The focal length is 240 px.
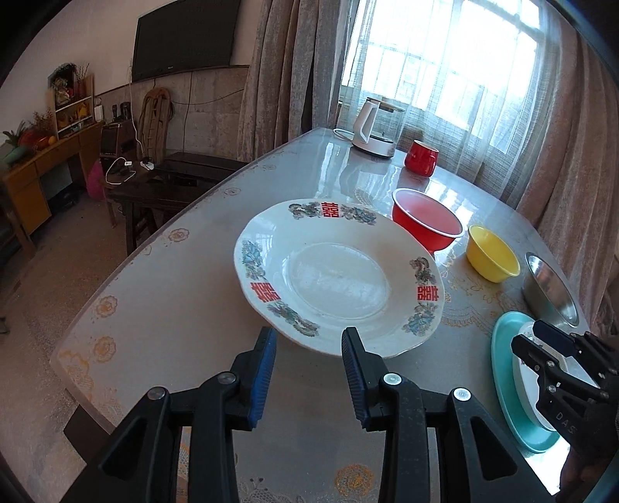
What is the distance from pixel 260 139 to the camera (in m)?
1.11

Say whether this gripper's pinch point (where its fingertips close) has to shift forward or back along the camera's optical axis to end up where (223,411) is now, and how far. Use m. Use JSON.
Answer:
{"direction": "back", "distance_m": 0.069}

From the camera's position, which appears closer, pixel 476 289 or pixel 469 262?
pixel 476 289

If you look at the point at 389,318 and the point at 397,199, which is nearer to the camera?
the point at 389,318

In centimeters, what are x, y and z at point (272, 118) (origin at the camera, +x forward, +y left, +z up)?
(100.6, 17.3, 76.0)

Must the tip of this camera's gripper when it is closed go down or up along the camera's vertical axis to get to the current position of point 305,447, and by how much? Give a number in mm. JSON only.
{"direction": "down", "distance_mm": 84}

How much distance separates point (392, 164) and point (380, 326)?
1.829 feet

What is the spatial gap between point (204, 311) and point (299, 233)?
4.98 inches

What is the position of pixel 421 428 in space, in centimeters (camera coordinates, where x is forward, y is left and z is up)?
(5.2, -3.3, -4.6)

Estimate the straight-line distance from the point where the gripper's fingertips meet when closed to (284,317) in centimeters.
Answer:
3.4

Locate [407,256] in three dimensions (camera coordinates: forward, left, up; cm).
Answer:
(24.4, -11.0, 1.5)

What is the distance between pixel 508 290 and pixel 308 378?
361 millimetres

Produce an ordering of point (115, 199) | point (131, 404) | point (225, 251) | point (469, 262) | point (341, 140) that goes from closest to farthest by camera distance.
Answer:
1. point (131, 404)
2. point (225, 251)
3. point (469, 262)
4. point (341, 140)
5. point (115, 199)

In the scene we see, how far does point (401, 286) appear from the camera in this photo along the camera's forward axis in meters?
0.23

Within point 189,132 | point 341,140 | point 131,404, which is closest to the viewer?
point 131,404

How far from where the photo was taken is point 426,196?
1.071 feet

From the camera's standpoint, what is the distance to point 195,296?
197mm

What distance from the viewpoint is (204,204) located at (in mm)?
302

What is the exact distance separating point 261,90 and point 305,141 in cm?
64.5

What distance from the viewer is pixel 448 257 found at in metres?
0.31

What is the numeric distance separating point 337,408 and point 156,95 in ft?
6.25

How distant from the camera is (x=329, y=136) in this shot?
68.2 centimetres

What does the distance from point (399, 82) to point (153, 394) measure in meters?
1.26

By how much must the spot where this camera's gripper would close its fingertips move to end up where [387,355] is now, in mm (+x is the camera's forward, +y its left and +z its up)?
(16, -54, -22)

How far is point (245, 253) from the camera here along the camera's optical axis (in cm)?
19.5

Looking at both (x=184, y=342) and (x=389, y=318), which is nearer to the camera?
(x=184, y=342)

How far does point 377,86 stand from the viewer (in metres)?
0.83
